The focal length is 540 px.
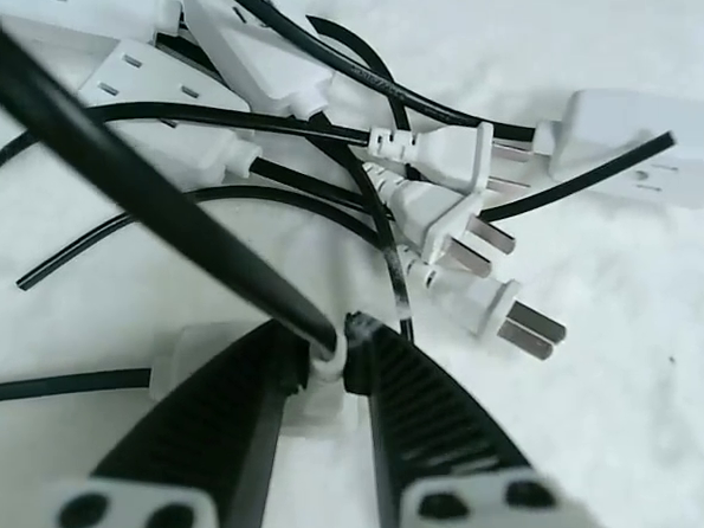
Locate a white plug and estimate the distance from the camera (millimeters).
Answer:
(325, 365), 122 millimeters

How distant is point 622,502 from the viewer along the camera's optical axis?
15.2 cm

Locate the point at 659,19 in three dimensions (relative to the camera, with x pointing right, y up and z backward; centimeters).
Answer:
(11.0, 8.8, -19.5)

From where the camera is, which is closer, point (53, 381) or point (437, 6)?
point (53, 381)

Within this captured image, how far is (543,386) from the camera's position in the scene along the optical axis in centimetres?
16.0

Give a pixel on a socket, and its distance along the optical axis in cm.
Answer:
[639,141], 15.1 cm

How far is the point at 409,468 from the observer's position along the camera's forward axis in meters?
0.09

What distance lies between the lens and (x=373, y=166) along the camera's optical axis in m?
0.17

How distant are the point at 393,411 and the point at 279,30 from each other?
0.12m

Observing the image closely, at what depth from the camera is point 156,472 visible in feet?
0.27

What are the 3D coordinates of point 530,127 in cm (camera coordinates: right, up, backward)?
(6.0, 4.6, -18.2)

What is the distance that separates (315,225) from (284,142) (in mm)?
31

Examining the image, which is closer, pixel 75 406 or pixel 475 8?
pixel 75 406

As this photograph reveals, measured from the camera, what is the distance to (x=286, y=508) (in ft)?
0.49

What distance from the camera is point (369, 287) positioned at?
0.17 m

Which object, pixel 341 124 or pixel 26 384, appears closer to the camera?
pixel 26 384

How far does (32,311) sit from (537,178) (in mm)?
164

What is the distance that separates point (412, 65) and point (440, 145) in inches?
1.57

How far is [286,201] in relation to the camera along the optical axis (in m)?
0.17
